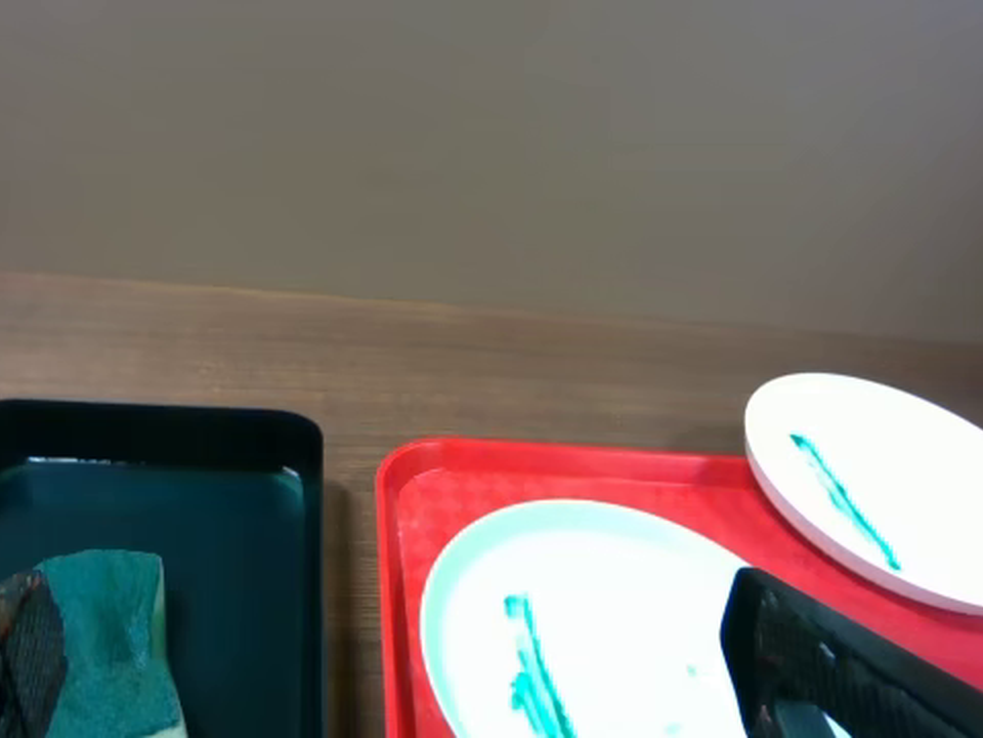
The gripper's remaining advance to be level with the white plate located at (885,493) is 0.27 m.
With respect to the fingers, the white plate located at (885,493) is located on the right.
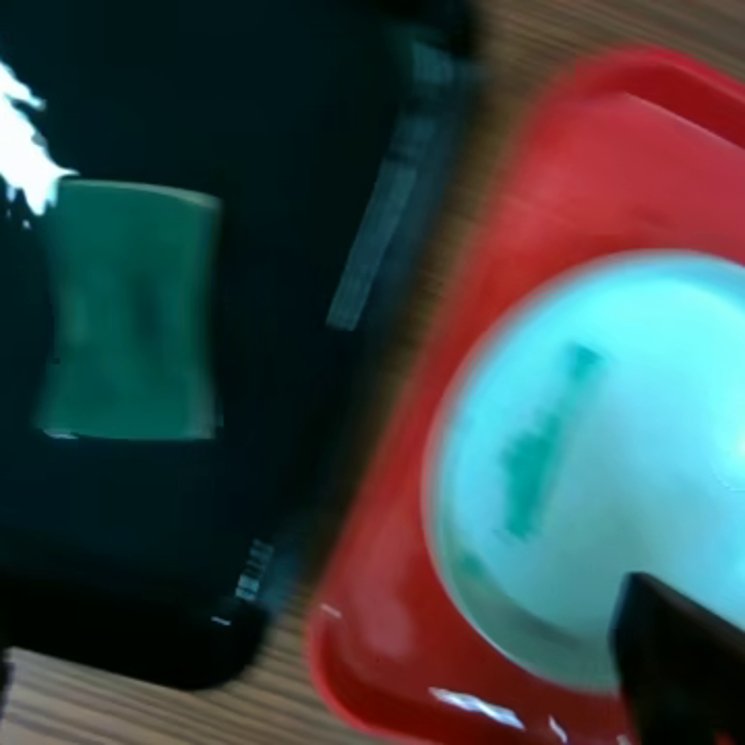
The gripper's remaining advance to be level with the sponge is 0.17 m.
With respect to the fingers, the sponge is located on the left.
